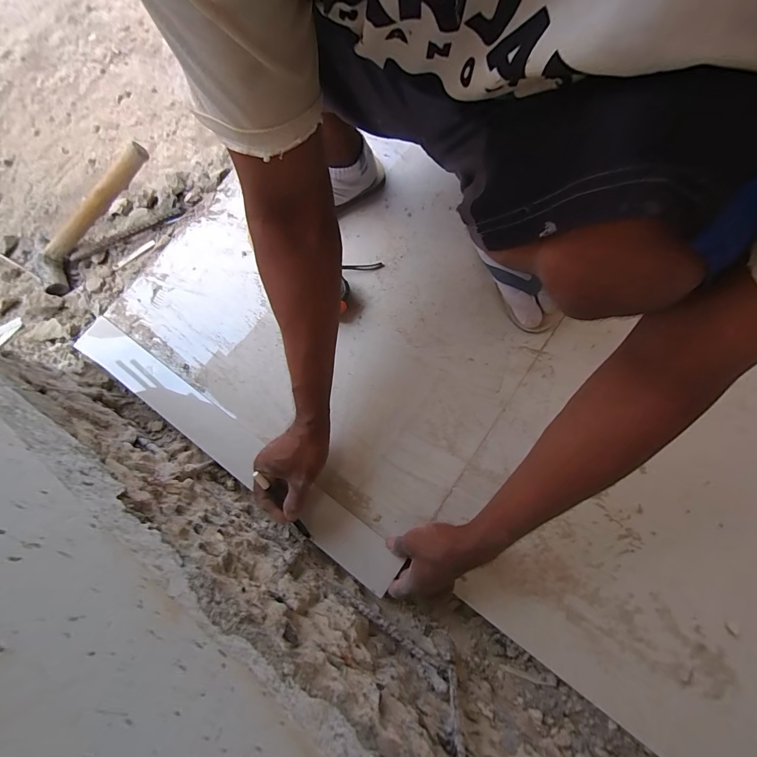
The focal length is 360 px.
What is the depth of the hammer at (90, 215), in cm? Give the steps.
Opposite edges: (135, 141), (45, 290)
Real size across the line of sight ≈ 29.4 cm
Apparent size = sqrt((135 - 45)^2 + (290 - 141)^2) = 174 px
Depth = focal length * real size / apparent size = 360 * 29.4 / 174 = 60.8 cm
